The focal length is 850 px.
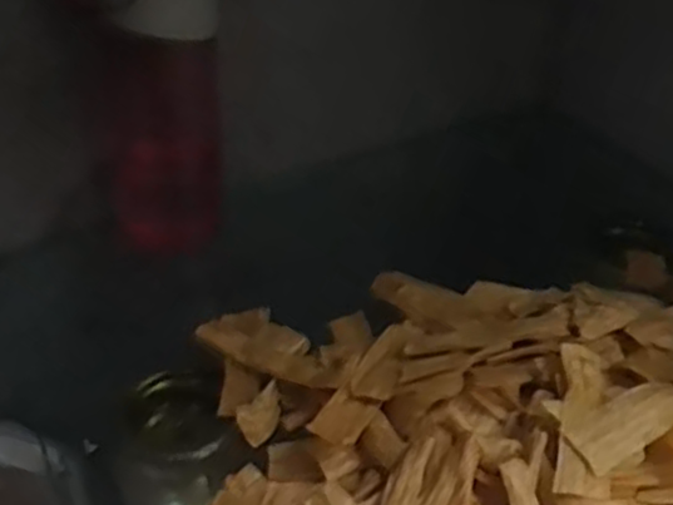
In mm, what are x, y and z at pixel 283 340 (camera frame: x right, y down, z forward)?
(-31, 52, 502)

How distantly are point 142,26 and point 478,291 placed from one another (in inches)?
10.15

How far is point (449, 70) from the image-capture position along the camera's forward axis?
0.69 metres

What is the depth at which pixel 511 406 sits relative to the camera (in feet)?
1.42

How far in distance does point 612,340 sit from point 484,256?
0.857 feet

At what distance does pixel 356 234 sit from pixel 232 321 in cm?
20.6

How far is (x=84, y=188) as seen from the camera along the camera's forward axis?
0.58m

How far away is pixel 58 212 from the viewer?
57.7 centimetres

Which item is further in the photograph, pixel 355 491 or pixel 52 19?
pixel 52 19

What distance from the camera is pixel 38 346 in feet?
2.04

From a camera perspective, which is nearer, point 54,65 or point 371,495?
point 371,495

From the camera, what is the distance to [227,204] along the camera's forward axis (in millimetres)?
607

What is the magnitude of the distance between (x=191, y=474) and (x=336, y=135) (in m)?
0.29

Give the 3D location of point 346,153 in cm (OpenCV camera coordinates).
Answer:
(0.8, -7.8, 67.2)

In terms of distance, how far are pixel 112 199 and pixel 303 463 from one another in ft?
0.83

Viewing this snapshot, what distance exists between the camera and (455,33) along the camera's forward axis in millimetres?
681

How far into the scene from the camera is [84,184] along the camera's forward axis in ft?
1.89

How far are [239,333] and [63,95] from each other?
0.21 metres

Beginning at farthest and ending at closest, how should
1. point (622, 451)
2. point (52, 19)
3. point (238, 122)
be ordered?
point (238, 122) → point (52, 19) → point (622, 451)

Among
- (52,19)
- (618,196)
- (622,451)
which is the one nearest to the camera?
(622,451)

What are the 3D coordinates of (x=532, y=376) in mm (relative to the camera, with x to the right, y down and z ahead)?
(102, 65, 447)

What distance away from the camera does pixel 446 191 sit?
0.72 meters

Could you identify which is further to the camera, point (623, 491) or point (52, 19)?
point (52, 19)
